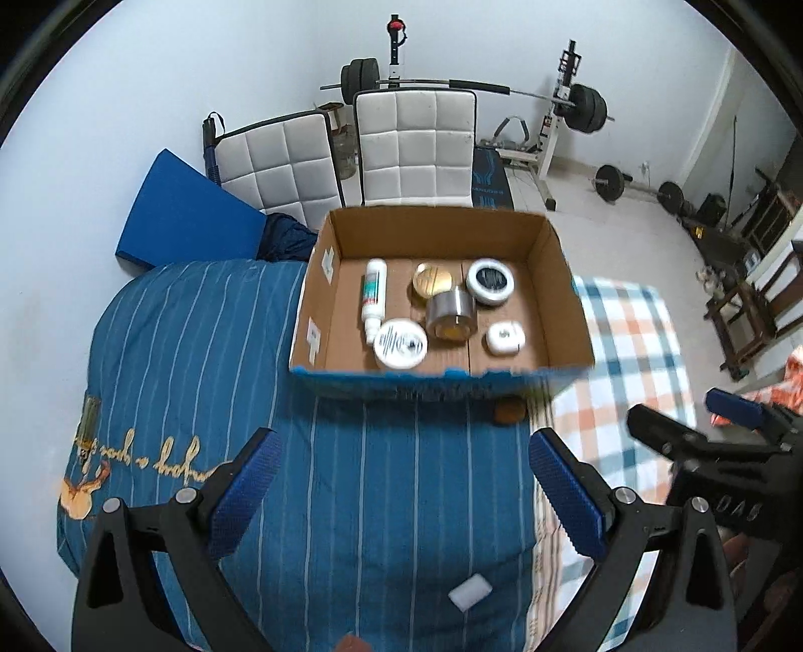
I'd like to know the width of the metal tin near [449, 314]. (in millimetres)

66 millimetres

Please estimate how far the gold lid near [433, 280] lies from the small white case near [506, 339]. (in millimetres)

139 millimetres

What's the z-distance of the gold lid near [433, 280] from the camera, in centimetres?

45.2 centimetres

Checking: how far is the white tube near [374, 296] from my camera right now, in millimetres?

433 millimetres

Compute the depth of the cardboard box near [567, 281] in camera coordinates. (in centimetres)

36.3 centimetres

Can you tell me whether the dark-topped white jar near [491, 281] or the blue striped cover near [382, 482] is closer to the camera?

the blue striped cover

